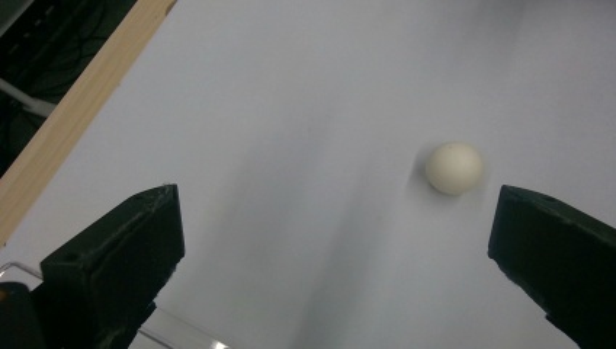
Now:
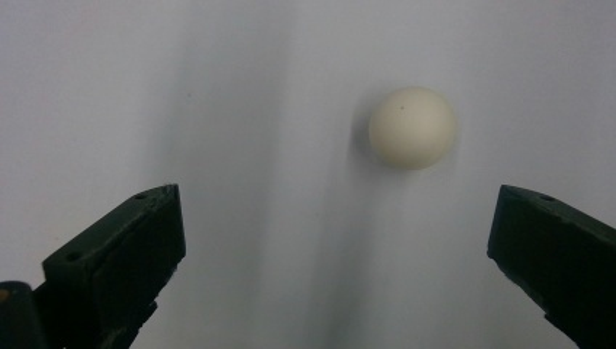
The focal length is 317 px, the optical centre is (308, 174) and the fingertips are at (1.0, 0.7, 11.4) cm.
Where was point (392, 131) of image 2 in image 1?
[440, 164]
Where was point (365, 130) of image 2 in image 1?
[422, 169]
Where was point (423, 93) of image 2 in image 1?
[463, 144]
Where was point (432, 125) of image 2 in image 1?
[467, 163]
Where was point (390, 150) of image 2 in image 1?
[438, 179]
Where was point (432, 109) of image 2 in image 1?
[468, 153]
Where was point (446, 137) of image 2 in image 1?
[477, 174]
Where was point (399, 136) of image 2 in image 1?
[444, 166]
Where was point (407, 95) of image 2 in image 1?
[452, 143]
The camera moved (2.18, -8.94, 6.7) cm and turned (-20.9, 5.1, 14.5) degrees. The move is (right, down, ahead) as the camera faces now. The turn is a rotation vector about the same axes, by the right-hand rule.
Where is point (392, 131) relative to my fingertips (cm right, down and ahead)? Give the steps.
Same point in image 1: (440, 164)
Lens distortion: small
Corrected for the turn = (440, 164) rotated by (20.9, -5.1, -14.5) degrees = (397, 12)
Shift in y = 12 - 131 = -119 px
Pixels from centre = 12 - 174 = -162 px
Depth = (focal length × move down - pixels from centre × move ahead) / shift = (317 × (-8.94) - (-162) × 6.7) / (-119) = (-2833.98 - (-1085.4)) / (-119) = -1748.58 / (-119) = 14.7 cm
Right of the camera = (x - centre x) × depth / focal length = (392 - 308) × 14.7 / 317 = 3.9 cm
Down from the camera = (y - centre y) × depth / focal length = (131 - 174) × 14.7 / 317 = -2.0 cm
Offset = (right, down, depth) - fingertips = (3.9, -2.0, 14.7) - (1.0, 0.7, 11.4) = (2.9, -2.7, 3.3) cm
Between the fingers? no
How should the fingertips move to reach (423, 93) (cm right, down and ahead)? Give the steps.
Same point in image 1: (463, 144)
Lens distortion: small
Corrected for the turn = (463, 144) rotated by (20.9, -5.1, -14.5) degrees = (418, -18)
Shift in y = -18 - 93 = -111 px
Pixels from centre = -18 - 174 = -192 px
Depth = (focal length × move down - pixels from centre × move ahead) / shift = (317 × (-8.94) - (-192) × 6.7) / (-111) = (-2833.98 - (-1286.4)) / (-111) = -1547.58 / (-111) = 13.9 cm
Right of the camera = (x - centre x) × depth / focal length = (423 - 308) × 13.9 / 317 = 5.0 cm
Down from the camera = (y - centre y) × depth / focal length = (93 - 174) × 13.9 / 317 = -3.6 cm
Offset = (right, down, depth) - fingertips = (5.0, -3.6, 13.9) - (1.0, 0.7, 11.4) = (4.0, -4.3, 2.5) cm
Between the fingers? no
